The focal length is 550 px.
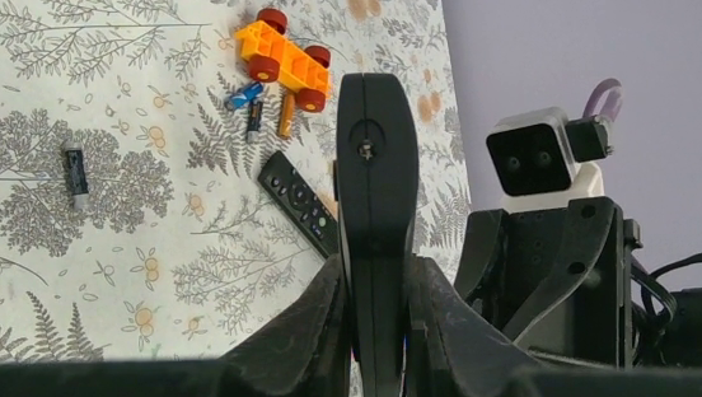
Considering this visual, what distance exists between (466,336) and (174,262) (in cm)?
36.4

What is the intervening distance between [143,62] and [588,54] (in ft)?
2.002

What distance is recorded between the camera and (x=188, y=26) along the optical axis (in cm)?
45.0

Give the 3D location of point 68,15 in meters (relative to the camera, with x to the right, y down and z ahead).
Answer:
(-0.185, -0.120, 0.372)

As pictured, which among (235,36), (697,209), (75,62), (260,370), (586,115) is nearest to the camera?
(260,370)

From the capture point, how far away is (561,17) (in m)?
0.773

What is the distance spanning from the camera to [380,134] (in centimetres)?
9.4

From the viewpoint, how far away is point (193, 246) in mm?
434

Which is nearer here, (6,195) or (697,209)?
(6,195)

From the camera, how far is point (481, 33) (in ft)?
2.773

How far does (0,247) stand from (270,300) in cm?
21.9

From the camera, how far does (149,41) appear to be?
0.419 m

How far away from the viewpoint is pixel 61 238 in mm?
355

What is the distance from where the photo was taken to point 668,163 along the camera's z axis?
2.344 ft

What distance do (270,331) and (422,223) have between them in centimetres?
64.5

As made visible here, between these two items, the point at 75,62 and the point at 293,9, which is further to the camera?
the point at 293,9

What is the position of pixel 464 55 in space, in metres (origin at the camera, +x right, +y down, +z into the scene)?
(0.184, -0.229, 0.864)

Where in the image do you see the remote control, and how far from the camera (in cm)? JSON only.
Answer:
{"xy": [300, 201], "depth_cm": 51.9}
